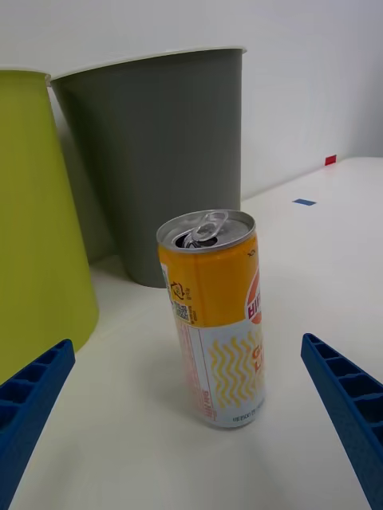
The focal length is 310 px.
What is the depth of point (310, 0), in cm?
54.7
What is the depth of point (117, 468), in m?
0.19
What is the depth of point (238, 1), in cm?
47.4
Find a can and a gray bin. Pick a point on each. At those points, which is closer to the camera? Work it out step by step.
Can: at (211, 273), depth ~ 14.7 cm
Gray bin: at (147, 144), depth ~ 28.2 cm
Compare the depths: 14.7 < 28.2
Answer: can
